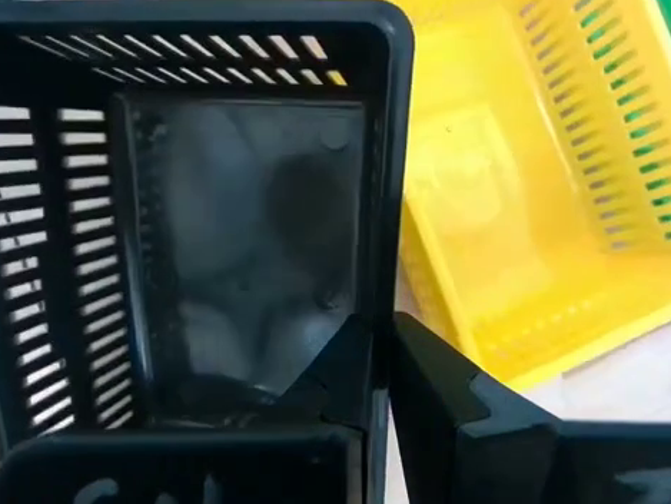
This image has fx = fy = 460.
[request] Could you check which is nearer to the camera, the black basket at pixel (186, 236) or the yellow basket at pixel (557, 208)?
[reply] black basket
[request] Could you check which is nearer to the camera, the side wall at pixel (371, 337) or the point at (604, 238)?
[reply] side wall at pixel (371, 337)
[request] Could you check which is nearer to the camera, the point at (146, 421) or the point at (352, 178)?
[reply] point at (352, 178)
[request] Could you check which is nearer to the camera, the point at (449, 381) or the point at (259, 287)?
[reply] point at (449, 381)
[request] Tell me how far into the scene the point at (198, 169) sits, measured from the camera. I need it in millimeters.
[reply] 149
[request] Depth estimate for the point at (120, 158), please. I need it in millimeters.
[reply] 152
